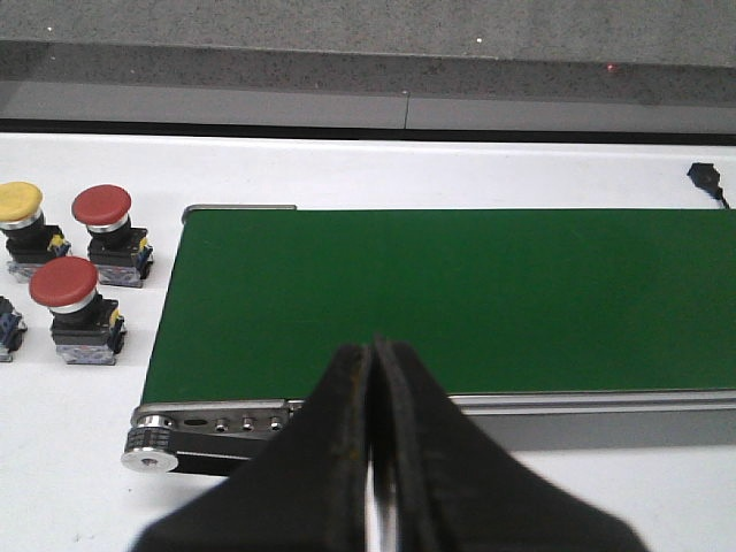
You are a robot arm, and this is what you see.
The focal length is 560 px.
How far away does pixel (x=605, y=255) sit from the point where this was shot? -> 38.7cm.
From this vantage point, how far off is pixel (x=528, y=397)? -> About 31.3cm from the camera.
Find the distance between pixel (x=457, y=76) and the camera. -> 53.0cm, roughly.
Is the distance from the camera to pixel (x=676, y=384) greater than the distance to pixel (x=12, y=156)? (yes/no) -> No.
Need to know the nearer one: pixel (x=132, y=263) or pixel (x=317, y=452). -> That would be pixel (x=317, y=452).
